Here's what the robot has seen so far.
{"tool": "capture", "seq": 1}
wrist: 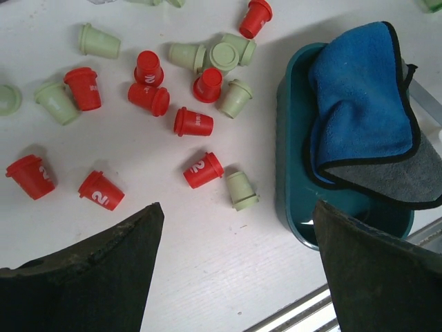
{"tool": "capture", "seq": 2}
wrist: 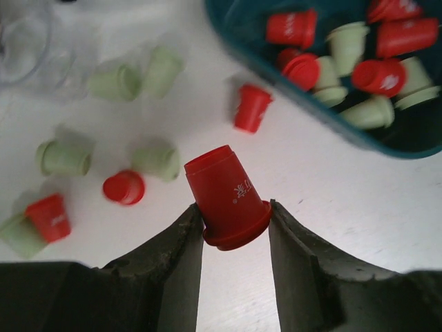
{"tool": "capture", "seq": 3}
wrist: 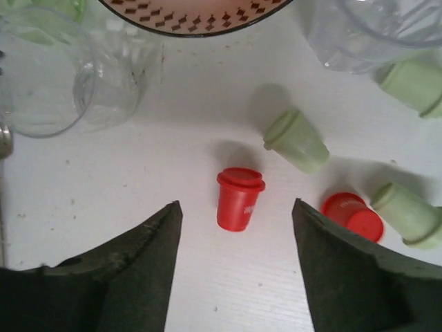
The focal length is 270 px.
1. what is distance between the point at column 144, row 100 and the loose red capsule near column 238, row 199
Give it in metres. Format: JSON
{"result_m": 0.113}
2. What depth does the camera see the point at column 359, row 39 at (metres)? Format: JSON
{"result_m": 0.147}
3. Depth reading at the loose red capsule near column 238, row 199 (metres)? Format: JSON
{"result_m": 0.193}
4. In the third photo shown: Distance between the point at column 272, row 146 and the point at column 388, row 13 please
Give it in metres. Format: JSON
{"result_m": 0.129}
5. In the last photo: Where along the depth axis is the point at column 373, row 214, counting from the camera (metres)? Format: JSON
{"result_m": 0.172}
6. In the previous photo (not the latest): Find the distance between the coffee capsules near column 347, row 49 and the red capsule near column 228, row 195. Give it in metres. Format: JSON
{"result_m": 0.214}
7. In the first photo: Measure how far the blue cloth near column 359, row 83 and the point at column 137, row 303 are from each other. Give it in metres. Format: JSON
{"result_m": 0.314}
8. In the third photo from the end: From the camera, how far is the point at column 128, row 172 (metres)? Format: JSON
{"result_m": 0.330}
